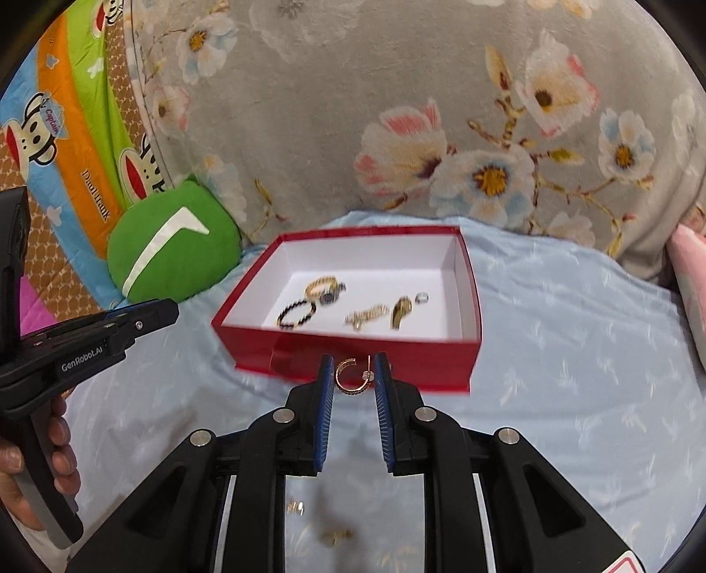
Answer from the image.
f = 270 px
> Would you say the surface at (159, 332) sits under 70cm away from the camera?
Yes.
> Find the real distance, not the image one, between the surface at (198, 394) and the surface at (534, 388). Tell me briefly.
About 45.4cm.
> Any idea how far the surface at (486, 238) is from the surface at (193, 265)? Answer in a sentence.
My estimate is 62.5cm.
> Which is further off, the surface at (486, 238) or the surface at (193, 265)? Answer in a sentence.
I'd go with the surface at (193, 265).
> Find the distance between the surface at (487, 325) and the surface at (159, 332). Tell me briefly.
Looks like 61.9cm.
